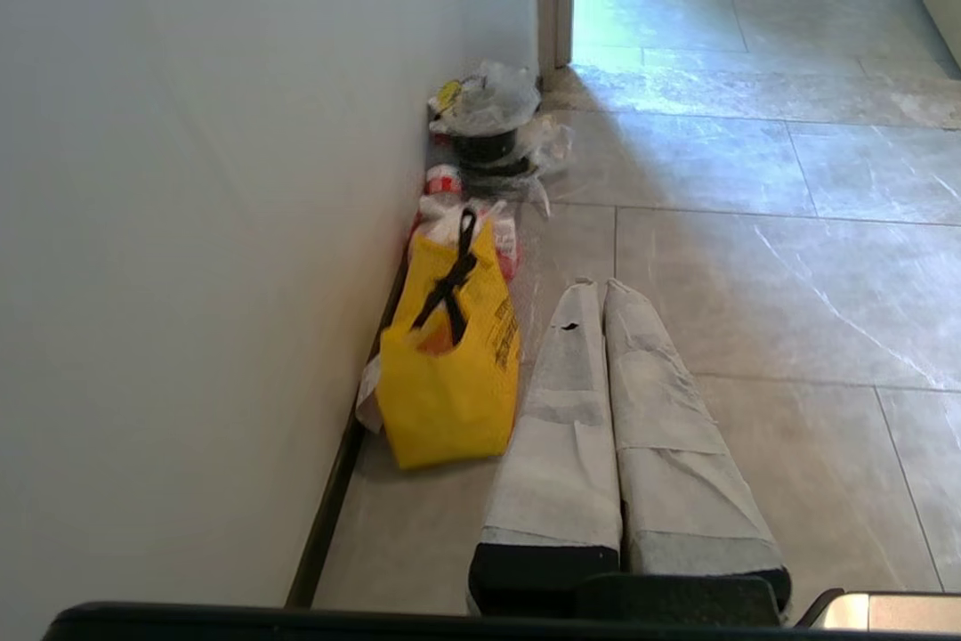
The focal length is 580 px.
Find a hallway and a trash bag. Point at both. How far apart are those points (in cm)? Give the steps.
Hallway: at (859, 237), depth ≈ 116.9 cm
Trash bag: at (451, 336), depth ≈ 69.6 cm
Offset in the image plane ≈ 77.6 cm
Depth offset = 116.9 − 69.6 = 47.3 cm
Distance = √(offset in the image plane² + depth offset²) = √(77.6² + 47.3²) = 90.9 cm
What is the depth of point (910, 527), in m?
0.777
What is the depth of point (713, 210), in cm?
122.6
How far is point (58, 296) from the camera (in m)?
0.359
